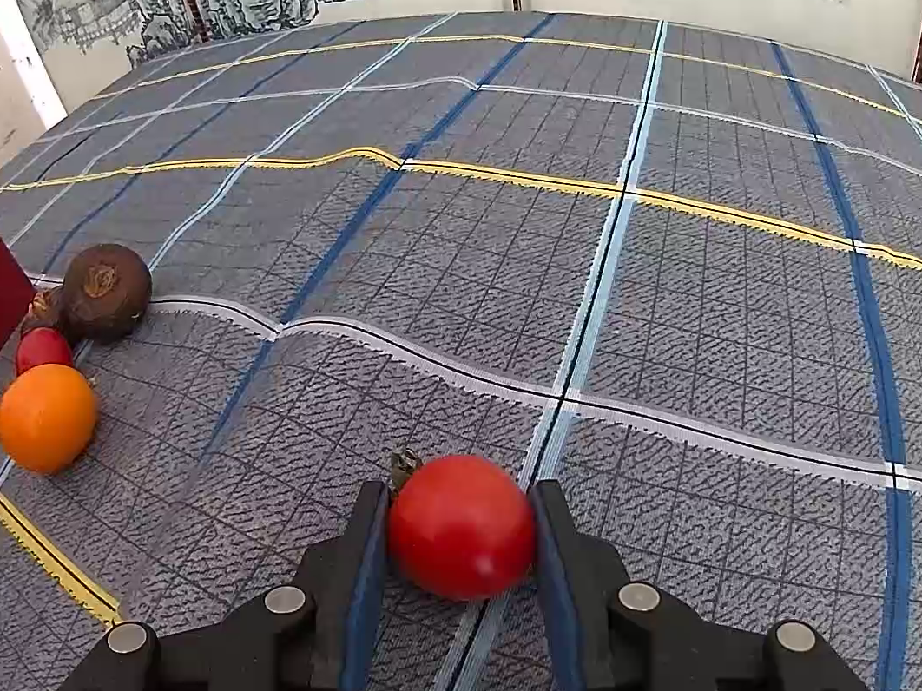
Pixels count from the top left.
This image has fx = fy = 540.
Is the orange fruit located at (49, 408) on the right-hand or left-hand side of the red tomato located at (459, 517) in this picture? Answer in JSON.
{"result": "left"}

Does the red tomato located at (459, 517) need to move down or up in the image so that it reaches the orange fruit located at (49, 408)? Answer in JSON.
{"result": "up"}

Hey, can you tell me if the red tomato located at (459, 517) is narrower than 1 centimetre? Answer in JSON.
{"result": false}

